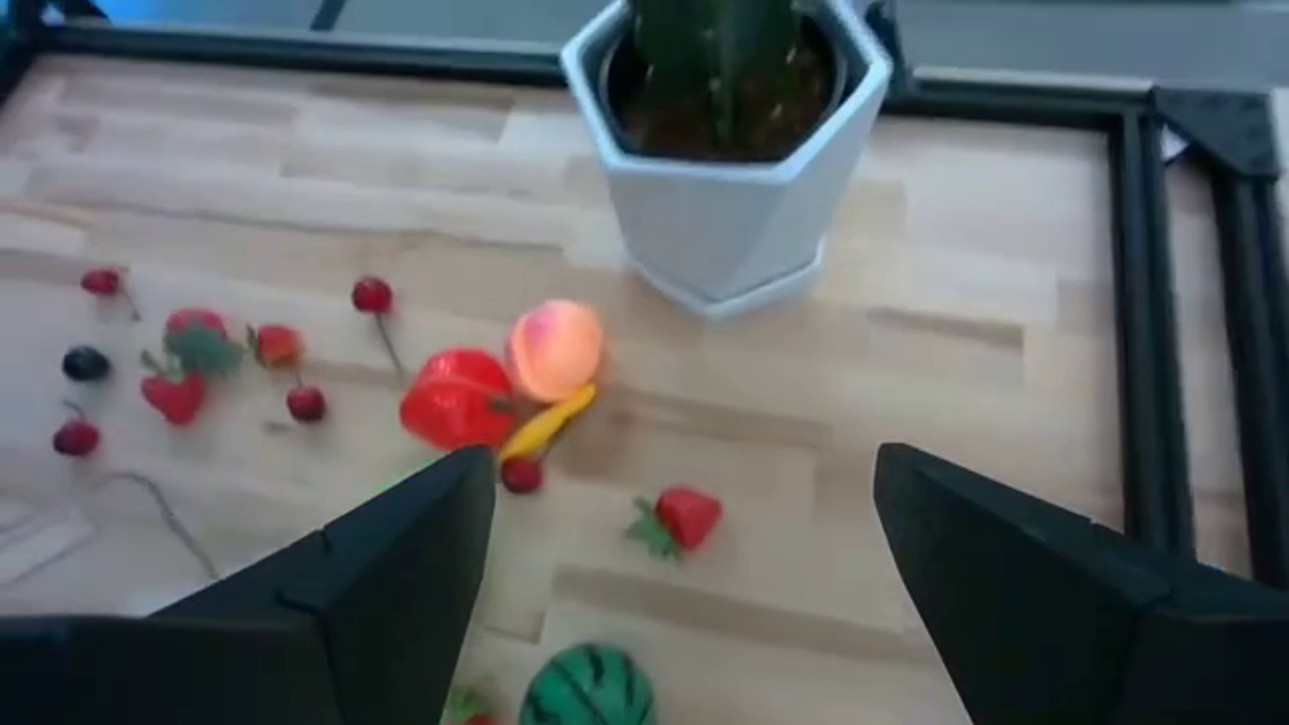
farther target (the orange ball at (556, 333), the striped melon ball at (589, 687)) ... the orange ball
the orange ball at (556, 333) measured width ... 5.2 cm
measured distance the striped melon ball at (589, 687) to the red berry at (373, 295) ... 26.8 cm
